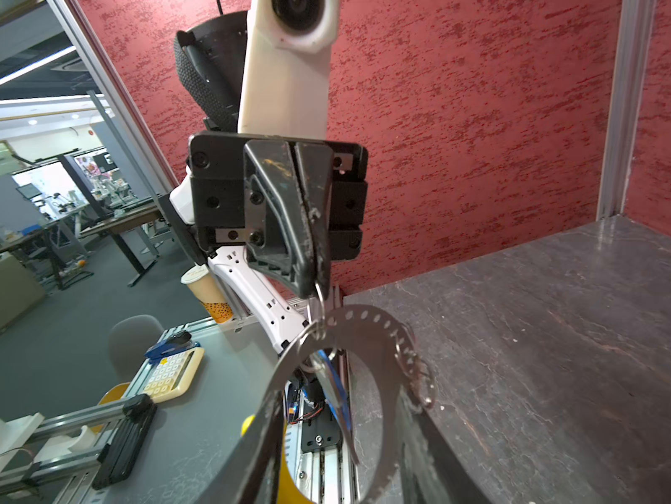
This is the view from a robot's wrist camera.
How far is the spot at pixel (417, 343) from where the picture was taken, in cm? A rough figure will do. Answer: 58 cm
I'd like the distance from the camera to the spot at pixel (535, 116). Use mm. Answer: 626 mm
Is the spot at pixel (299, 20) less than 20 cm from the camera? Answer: Yes
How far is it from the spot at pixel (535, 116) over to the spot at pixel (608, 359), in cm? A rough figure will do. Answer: 48 cm
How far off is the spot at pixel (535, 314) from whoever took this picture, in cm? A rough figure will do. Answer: 54 cm
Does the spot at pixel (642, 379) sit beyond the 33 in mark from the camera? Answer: No
